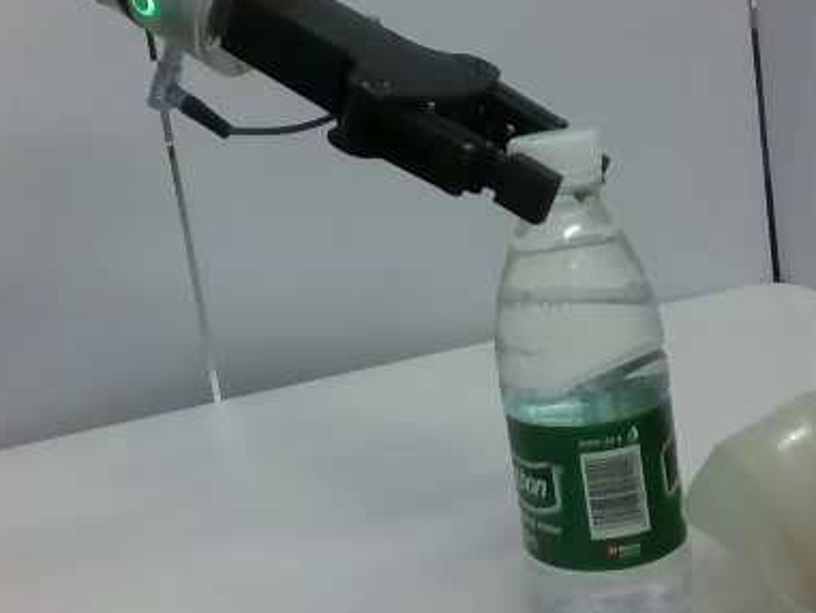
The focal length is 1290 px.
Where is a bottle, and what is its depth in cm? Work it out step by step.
Pixel: (579, 320)
Opposite edges: (504, 406), (669, 383)
Apparent size = sqrt((669 - 504)^2 + (406 - 383)^2) = 167 px
True size: about 5.9 cm
Distance from the camera = focal length * true size / apparent size = 1290 * 5.9 / 167 = 45.6 cm
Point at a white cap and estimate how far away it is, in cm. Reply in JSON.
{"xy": [568, 153], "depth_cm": 44.4}
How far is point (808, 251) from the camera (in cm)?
88.6
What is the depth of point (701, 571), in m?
0.52
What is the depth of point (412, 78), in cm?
45.3
